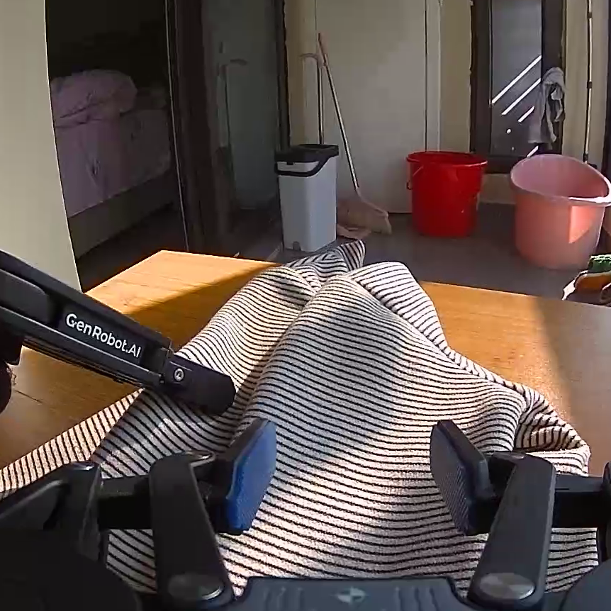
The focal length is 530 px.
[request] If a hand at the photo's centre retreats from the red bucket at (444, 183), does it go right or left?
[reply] left
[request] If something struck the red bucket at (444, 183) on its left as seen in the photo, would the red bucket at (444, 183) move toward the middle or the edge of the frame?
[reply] the edge
